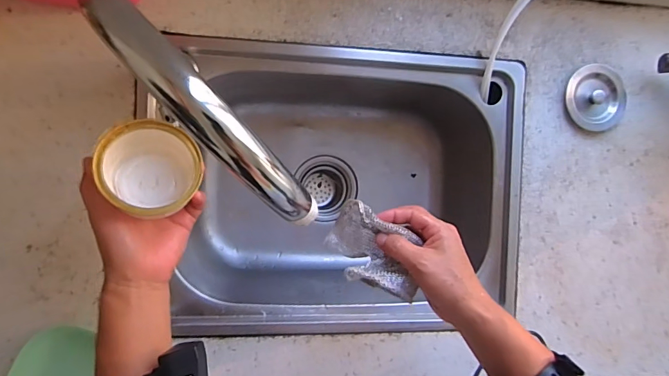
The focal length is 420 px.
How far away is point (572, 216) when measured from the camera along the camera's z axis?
0.586m

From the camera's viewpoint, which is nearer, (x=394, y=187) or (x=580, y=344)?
(x=580, y=344)

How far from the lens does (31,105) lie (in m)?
0.487

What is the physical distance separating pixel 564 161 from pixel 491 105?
5.09 inches

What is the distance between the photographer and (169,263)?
40.0 centimetres

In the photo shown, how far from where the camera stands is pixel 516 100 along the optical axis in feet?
1.879

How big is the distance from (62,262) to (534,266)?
60.1 cm

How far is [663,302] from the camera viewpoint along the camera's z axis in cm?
59.3

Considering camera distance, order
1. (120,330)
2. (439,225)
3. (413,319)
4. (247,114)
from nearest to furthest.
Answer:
(120,330) → (439,225) → (413,319) → (247,114)

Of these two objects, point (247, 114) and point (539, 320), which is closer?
point (539, 320)

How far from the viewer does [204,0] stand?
51.0 centimetres

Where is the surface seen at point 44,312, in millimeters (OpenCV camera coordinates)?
(-338, 145, 489)

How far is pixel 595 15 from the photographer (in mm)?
583

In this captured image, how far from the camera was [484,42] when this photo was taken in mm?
562

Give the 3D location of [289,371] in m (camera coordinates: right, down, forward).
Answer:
(-0.057, 0.232, 0.530)

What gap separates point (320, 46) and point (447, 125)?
269mm

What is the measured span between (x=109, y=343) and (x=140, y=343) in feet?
0.080

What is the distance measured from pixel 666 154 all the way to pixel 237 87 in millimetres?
645

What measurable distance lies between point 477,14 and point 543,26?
0.311 feet

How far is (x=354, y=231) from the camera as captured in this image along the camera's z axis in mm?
457

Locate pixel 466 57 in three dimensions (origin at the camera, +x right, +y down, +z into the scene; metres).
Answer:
(0.173, -0.171, 0.553)

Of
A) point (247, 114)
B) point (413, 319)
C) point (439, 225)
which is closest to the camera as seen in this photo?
point (439, 225)
